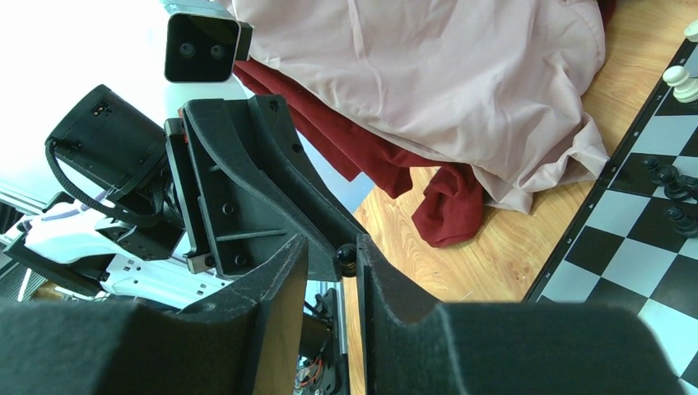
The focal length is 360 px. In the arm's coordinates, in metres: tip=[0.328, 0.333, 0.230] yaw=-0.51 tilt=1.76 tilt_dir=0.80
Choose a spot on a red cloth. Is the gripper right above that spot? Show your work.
Red cloth: at (447, 217)
Where the gripper would land: below the image
Error right in the image ~ -0.041 m
Error up in the image ~ 0.225 m
Image right, in the arm's axes = (cos(yaw), sin(yaw)) = (cos(-0.51), sin(-0.51)) = (0.873, -0.488)
Image up, in the arm's axes = (-sin(yaw), cos(yaw)) = (0.488, 0.873)
Move = error right * image right + error up * image up = -0.041 * (0.873, -0.488) + 0.225 * (0.488, 0.873) = (0.074, 0.216) m
Target = tip + move = (0.328, 0.333) + (0.074, 0.216) = (0.402, 0.549) m
Length of the move = sqrt(0.074**2 + 0.216**2) = 0.228 m
Lined up (within 0.02 m)? 0.228 >= 0.02, so no
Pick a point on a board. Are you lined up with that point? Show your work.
Board: at (621, 263)
Where the gripper would land: below the image
Error right in the image ~ 0.061 m
Error up in the image ~ 0.061 m
Image right, in the arm's axes = (cos(yaw), sin(yaw)) = (cos(-0.51), sin(-0.51)) = (0.873, -0.488)
Image up, in the arm's axes = (-sin(yaw), cos(yaw)) = (0.488, 0.873)
Move = error right * image right + error up * image up = 0.061 * (0.873, -0.488) + 0.061 * (0.488, 0.873) = (0.083, 0.023) m
Target = tip + move = (0.328, 0.333) + (0.083, 0.023) = (0.411, 0.356) m
Length of the move = sqrt(0.083**2 + 0.023**2) = 0.086 m
Lined up (within 0.02 m)? 0.086 >= 0.02, so no
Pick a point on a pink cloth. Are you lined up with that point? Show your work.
Pink cloth: at (457, 76)
Where the gripper would land: below the image
Error right in the image ~ 0.081 m
Error up in the image ~ 0.251 m
Image right, in the arm's axes = (cos(yaw), sin(yaw)) = (cos(-0.51), sin(-0.51)) = (0.873, -0.488)
Image up, in the arm's axes = (-sin(yaw), cos(yaw)) = (0.488, 0.873)
Move = error right * image right + error up * image up = 0.081 * (0.873, -0.488) + 0.251 * (0.488, 0.873) = (0.193, 0.180) m
Target = tip + move = (0.328, 0.333) + (0.193, 0.180) = (0.521, 0.513) m
Length of the move = sqrt(0.193**2 + 0.180**2) = 0.264 m
Lined up (within 0.02 m)? 0.264 >= 0.02, so no
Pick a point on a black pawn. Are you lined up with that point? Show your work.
Black pawn: at (677, 193)
Where the gripper would land: below the image
Error right in the image ~ 0.113 m
Error up in the image ~ 0.075 m
Image right, in the arm's axes = (cos(yaw), sin(yaw)) = (cos(-0.51), sin(-0.51)) = (0.873, -0.488)
Image up, in the arm's axes = (-sin(yaw), cos(yaw)) = (0.488, 0.873)
Move = error right * image right + error up * image up = 0.113 * (0.873, -0.488) + 0.075 * (0.488, 0.873) = (0.135, 0.010) m
Target = tip + move = (0.328, 0.333) + (0.135, 0.010) = (0.463, 0.343) m
Length of the move = sqrt(0.135**2 + 0.010**2) = 0.135 m
Lined up (within 0.02 m)? 0.135 >= 0.02, so no
